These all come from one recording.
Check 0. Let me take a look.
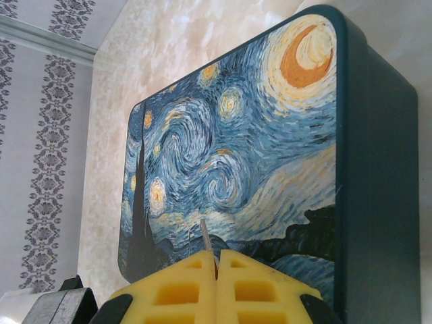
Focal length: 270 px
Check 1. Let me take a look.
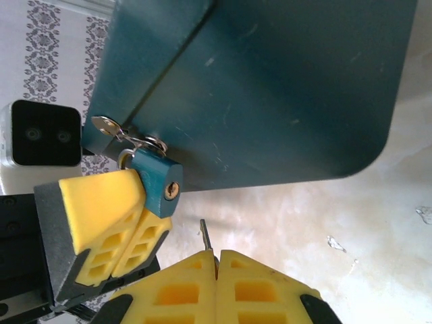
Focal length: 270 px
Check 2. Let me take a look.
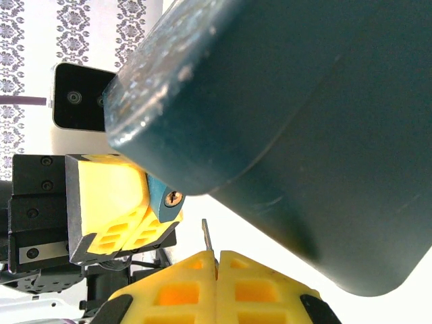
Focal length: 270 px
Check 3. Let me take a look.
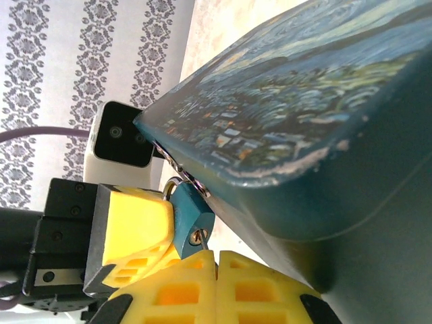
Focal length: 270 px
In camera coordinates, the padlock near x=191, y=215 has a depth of 109 millimeters.
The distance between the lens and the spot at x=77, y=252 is 160 millimeters.
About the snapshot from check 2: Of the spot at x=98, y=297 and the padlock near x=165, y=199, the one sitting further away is the spot at x=98, y=297.
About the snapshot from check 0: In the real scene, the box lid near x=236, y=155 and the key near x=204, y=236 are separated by 38 millimeters, point to point.
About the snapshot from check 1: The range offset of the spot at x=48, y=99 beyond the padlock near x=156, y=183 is 560 millimeters.
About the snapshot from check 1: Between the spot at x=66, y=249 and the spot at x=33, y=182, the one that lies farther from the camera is the spot at x=33, y=182.
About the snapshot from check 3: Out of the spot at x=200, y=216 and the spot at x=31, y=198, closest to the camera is the spot at x=200, y=216.
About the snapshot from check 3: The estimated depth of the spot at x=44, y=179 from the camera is 663 millimeters.
